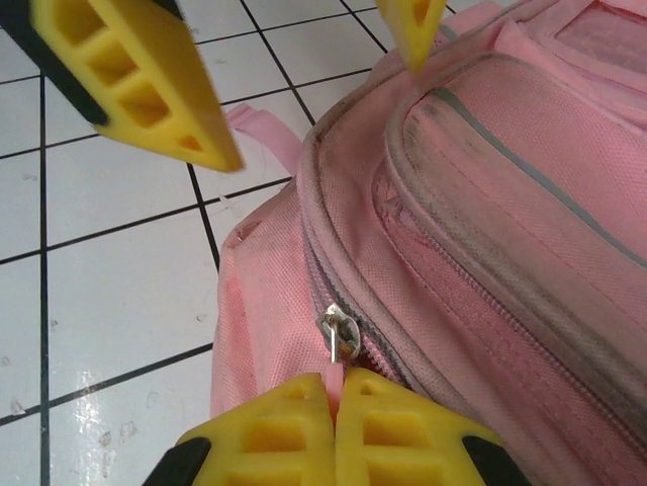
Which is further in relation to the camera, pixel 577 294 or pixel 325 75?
pixel 325 75

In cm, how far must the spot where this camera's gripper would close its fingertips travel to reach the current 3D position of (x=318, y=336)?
1.5

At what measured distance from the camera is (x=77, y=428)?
19.1cm

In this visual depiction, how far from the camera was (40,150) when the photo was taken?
0.297m

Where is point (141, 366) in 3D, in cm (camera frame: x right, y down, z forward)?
(-9.5, 6.2, 20.8)

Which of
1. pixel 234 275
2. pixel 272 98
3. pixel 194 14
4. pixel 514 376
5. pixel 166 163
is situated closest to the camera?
pixel 514 376

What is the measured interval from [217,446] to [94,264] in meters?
0.219

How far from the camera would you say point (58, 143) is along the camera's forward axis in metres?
0.302

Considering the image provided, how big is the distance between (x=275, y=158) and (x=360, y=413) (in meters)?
0.245

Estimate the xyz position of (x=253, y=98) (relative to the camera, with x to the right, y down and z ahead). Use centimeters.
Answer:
(-5.8, -12.4, 33.2)

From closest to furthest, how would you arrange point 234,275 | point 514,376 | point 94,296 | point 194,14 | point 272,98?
point 514,376 < point 234,275 < point 94,296 < point 272,98 < point 194,14

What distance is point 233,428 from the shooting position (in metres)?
0.066

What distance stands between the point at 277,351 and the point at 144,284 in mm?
160

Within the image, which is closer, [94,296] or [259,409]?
[259,409]

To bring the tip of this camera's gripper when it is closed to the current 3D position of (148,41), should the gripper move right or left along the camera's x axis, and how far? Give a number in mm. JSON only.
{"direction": "left", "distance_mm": 44}

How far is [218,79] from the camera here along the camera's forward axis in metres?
0.347

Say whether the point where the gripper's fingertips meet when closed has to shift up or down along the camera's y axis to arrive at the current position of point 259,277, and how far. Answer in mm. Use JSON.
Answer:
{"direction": "up", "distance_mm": 25}

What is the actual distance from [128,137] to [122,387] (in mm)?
145

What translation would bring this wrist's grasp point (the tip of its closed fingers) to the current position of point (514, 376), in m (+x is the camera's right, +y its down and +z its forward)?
(0.045, -0.002, 0.006)

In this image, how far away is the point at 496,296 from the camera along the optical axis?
10.6cm

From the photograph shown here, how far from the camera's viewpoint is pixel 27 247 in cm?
24.8

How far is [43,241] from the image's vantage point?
25.1 centimetres

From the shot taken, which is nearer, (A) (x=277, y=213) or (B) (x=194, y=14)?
(A) (x=277, y=213)

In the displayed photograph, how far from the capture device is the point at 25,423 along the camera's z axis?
0.630 ft

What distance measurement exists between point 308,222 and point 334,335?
0.034 meters

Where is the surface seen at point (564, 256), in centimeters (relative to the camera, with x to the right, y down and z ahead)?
(7.4, 0.3, 12.2)
